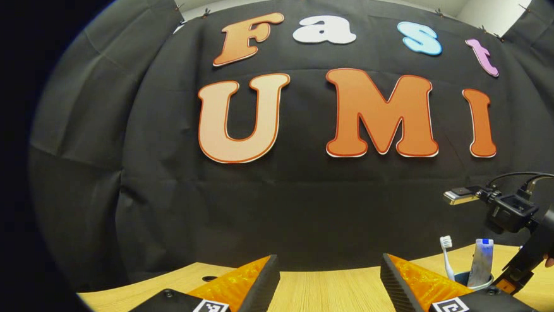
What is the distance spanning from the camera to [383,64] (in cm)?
59.3

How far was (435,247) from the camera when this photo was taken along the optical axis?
483mm

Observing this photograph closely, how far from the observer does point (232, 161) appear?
61.4cm

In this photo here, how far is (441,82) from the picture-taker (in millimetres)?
539

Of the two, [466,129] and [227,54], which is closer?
[466,129]

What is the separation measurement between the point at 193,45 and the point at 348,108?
29.81 inches

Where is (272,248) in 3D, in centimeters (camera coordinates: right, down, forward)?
(-2.8, 32.8, 58.1)

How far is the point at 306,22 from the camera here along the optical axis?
0.702m

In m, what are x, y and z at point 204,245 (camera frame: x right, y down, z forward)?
(-0.274, 0.338, 0.616)

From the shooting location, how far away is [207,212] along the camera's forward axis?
2.047 feet

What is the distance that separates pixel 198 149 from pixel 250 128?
19.9 cm

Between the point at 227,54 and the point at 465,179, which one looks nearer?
the point at 465,179

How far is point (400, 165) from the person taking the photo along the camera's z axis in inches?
21.01

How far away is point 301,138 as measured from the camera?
23.26 inches

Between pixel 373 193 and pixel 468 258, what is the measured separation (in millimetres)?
519

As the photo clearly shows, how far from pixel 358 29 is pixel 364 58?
214 millimetres

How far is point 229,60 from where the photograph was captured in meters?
0.692

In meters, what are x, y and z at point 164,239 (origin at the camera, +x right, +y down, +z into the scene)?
(-0.424, 0.311, 0.586)

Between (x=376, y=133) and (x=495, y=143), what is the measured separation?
1.916 ft

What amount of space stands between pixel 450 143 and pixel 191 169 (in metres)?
0.901
